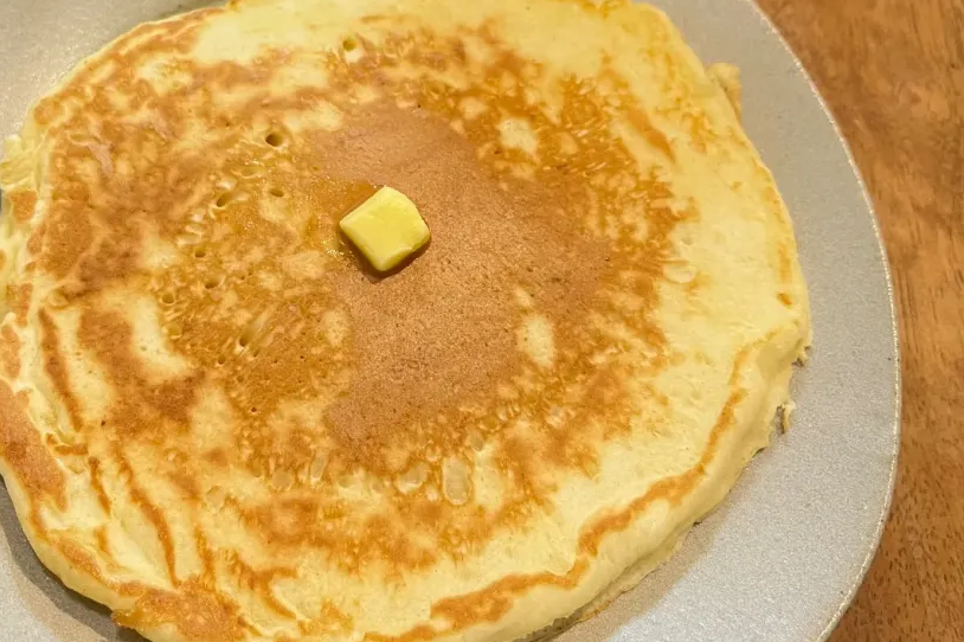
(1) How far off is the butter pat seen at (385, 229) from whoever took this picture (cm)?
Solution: About 30.0 cm from the camera.
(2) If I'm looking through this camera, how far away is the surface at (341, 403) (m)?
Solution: I'd estimate 0.291 m.
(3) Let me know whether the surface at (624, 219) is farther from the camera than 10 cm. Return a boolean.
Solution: true
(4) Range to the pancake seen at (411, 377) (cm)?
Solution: 29.4 cm from the camera.
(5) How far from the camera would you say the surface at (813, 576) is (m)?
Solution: Estimated at 0.280 m.
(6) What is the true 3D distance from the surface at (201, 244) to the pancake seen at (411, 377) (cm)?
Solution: Best guess: 5.1 cm.
